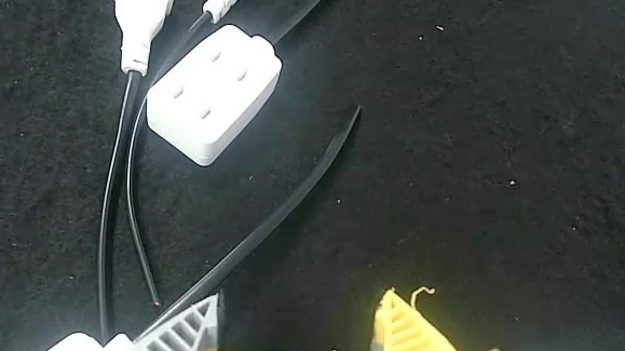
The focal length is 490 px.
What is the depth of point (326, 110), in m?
0.20
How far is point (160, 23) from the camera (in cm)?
19.3
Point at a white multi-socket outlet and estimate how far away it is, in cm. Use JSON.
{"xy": [208, 97], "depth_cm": 17.0}
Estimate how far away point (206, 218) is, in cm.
17.6
